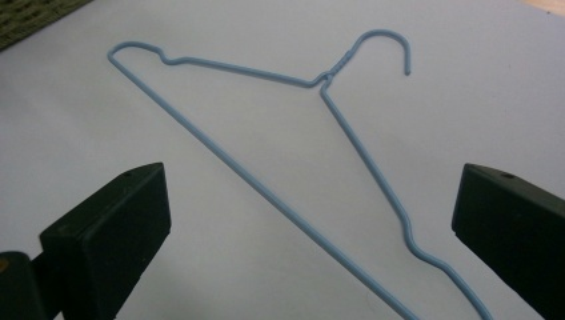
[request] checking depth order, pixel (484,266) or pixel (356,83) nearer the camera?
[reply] pixel (484,266)
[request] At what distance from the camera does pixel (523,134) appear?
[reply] 22.0 cm
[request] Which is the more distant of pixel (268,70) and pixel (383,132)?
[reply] pixel (268,70)
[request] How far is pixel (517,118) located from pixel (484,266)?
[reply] 12.4 cm
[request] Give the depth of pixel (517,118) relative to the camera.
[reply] 22.6 cm
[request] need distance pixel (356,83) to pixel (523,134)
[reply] 13.3 cm
